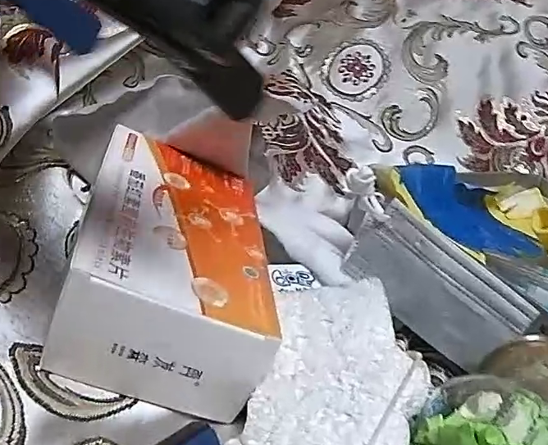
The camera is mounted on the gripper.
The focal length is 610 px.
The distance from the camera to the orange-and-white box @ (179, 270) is 20.8 centimeters.
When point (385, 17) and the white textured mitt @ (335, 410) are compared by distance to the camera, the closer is the white textured mitt @ (335, 410).
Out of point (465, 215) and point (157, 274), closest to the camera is point (157, 274).
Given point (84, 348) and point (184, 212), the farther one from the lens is point (184, 212).
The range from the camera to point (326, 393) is 19.7 centimeters.
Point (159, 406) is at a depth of 20.9 centimeters.
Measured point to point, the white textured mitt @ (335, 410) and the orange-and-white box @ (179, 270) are 7.1 centimeters apart.
